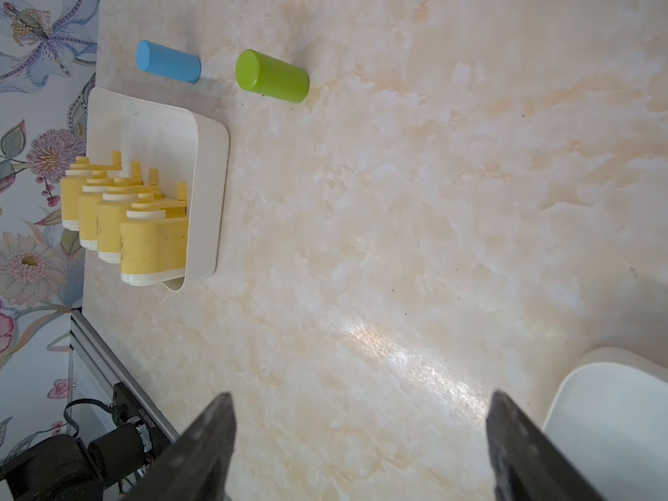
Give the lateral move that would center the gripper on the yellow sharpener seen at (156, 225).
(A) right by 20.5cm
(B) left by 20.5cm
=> B
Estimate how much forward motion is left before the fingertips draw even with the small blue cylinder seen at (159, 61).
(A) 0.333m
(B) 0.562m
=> A
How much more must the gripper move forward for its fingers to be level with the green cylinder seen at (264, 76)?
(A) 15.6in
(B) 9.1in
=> B
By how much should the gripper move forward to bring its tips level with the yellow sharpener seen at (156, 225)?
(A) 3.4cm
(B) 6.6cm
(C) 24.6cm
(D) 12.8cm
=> C
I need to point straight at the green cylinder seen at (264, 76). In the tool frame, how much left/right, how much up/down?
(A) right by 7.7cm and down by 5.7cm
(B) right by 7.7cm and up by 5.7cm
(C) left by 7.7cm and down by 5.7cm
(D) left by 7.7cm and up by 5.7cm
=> D
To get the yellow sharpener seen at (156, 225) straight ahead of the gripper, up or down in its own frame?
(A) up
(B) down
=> B
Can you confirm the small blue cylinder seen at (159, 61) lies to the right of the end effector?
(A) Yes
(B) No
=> B
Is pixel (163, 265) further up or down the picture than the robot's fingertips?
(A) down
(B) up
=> B
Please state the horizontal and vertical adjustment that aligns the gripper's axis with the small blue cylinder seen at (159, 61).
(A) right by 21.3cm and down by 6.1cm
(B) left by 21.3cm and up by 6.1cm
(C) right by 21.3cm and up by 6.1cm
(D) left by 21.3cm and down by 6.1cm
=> B
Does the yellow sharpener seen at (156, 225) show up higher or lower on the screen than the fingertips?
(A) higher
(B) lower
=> A
